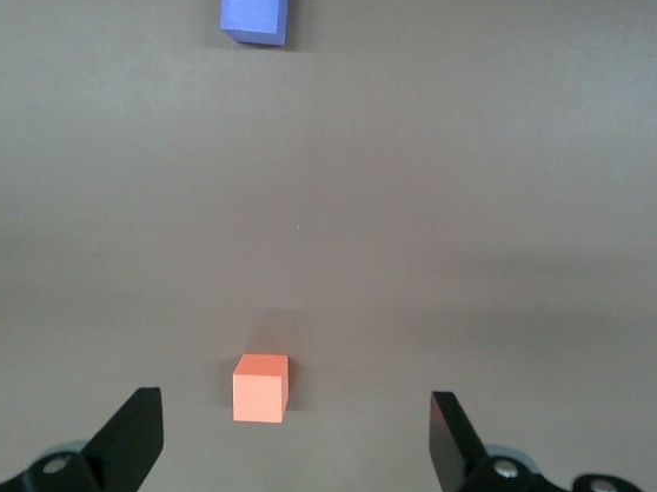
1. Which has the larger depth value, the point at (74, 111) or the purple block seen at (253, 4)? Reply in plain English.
Looks like the point at (74, 111).
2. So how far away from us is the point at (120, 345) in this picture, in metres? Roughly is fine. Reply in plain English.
Roughly 0.61 meters from the viewpoint.
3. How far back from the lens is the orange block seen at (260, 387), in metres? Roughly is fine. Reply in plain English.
Approximately 0.56 meters.
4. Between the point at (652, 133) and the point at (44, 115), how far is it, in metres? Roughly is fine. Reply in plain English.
0.73 meters
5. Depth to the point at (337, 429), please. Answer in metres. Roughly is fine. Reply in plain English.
Roughly 0.63 meters from the viewpoint.
